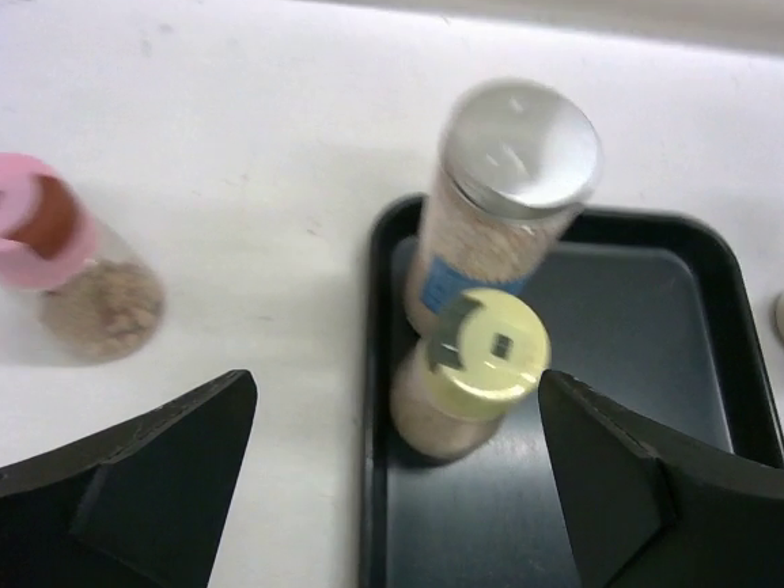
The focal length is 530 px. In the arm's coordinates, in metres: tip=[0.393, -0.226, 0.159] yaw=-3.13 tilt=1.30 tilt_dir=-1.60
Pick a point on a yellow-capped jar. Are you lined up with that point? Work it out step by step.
Yellow-capped jar: at (483, 360)
Going straight down, the gripper lands at: (362, 460)
Gap right in the image ≈ 0.040 m
Gap up in the image ≈ 0.025 m
Image right, in the arm's axes = (cos(yaw), sin(yaw)) = (cos(-3.13), sin(-3.13)) = (-1.000, -0.012)
Image up, in the arm's axes = (-sin(yaw), cos(yaw)) = (0.012, -1.000)
Move = gap right × image right + gap up × image up = 0.040 × (-1.000, -0.012) + 0.025 × (0.012, -1.000) = (-0.040, -0.025) m
Goal = tip + move = (0.393, -0.226) + (-0.040, -0.025) = (0.353, -0.251) m
Length of the move = √((-0.040)² + (-0.025)²) = 0.047 m
Lined up (within 0.02 m)? 0.047 ≥ 0.02, so no
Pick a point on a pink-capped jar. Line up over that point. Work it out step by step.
Pink-capped jar: at (93, 292)
Going straight down, the gripper lands at: (362, 460)
Gap right in the image ≈ -0.129 m
Gap up in the image ≈ 0.067 m
Image right, in the arm's axes = (cos(yaw), sin(yaw)) = (cos(-3.13), sin(-3.13)) = (-1.000, -0.012)
Image up, in the arm's axes = (-sin(yaw), cos(yaw)) = (0.012, -1.000)
Move = gap right × image right + gap up × image up = -0.129 × (-1.000, -0.012) + 0.067 × (0.012, -1.000) = (0.130, -0.065) m
Goal = tip + move = (0.393, -0.226) + (0.130, -0.065) = (0.523, -0.291) m
Length of the move = √(0.130² + (-0.065)²) = 0.145 m
Lined up before moving (within 0.02 m)? 0.145 ≥ 0.02, so no
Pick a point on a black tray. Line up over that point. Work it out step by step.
Black tray: at (640, 302)
Going straight down, the gripper lands at: (362, 460)
Gap right in the image ≈ 0.181 m
Gap up in the image ≈ 0.109 m
Image right, in the arm's axes = (cos(yaw), sin(yaw)) = (cos(-3.13), sin(-3.13)) = (-1.000, -0.012)
Image up, in the arm's axes = (-sin(yaw), cos(yaw)) = (0.012, -1.000)
Move = gap right × image right + gap up × image up = 0.181 × (-1.000, -0.012) + 0.109 × (0.012, -1.000) = (-0.180, -0.111) m
Goal = tip + move = (0.393, -0.226) + (-0.180, -0.111) = (0.213, -0.337) m
Length of the move = √((-0.180)² + (-0.111)²) = 0.211 m
Lined up before moving (within 0.02 m)? 0.211 ≥ 0.02, so no
